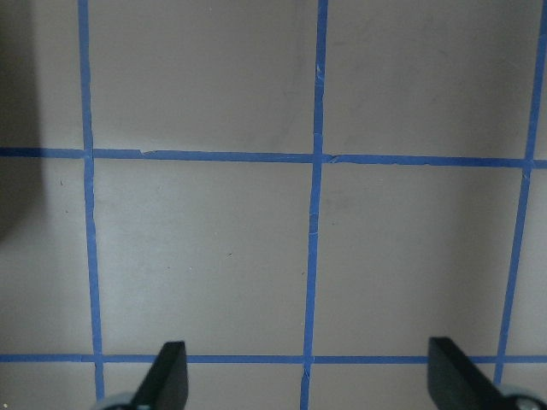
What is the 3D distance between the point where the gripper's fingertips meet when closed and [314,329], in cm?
32.8

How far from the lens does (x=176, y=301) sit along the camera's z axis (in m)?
0.460

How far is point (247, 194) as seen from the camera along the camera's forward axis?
44.4cm

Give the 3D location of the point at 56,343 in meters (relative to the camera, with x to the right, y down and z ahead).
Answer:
(-0.254, 0.160, 0.460)

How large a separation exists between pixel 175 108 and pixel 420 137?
27.1 centimetres

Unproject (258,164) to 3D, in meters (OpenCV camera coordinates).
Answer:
(-0.018, -0.046, 0.439)

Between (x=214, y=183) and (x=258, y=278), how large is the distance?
0.395ft

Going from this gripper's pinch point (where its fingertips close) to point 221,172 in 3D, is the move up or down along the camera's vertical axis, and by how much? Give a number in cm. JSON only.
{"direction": "up", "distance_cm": 9.6}

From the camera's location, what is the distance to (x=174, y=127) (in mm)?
428

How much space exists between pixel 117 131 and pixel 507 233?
1.504 feet

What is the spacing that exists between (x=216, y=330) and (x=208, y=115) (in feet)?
0.811

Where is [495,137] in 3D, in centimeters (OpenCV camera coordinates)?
(24.9, -7.8, 44.7)

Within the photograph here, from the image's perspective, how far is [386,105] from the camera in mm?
436

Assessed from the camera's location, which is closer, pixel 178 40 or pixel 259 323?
pixel 178 40

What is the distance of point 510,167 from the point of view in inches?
17.85

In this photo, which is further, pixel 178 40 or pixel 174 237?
pixel 174 237

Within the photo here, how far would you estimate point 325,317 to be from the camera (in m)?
0.472

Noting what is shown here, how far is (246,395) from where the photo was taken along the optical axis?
483 mm

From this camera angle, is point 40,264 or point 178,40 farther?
point 40,264

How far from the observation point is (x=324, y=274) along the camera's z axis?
1.520 feet

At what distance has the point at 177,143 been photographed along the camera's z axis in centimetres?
43.1

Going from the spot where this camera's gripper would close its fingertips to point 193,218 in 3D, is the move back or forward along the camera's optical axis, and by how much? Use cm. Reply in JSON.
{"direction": "forward", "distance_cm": 28.5}

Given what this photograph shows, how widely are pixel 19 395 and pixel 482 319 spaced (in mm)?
564

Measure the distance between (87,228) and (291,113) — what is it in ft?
0.849

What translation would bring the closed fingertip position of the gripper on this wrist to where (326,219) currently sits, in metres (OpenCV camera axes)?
(0.047, -0.043, 0.292)
